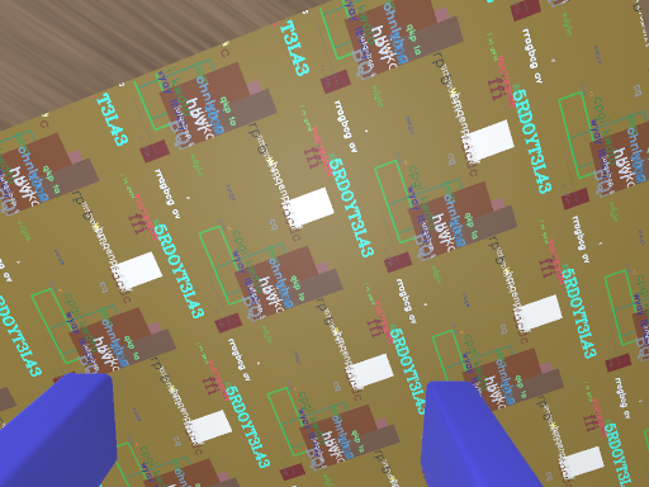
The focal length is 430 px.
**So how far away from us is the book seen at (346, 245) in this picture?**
4.7 in

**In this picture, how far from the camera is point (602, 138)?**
4.5 in

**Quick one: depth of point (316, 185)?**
4.6 in

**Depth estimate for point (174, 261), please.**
4.7 in

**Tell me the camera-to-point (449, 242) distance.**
4.7 in

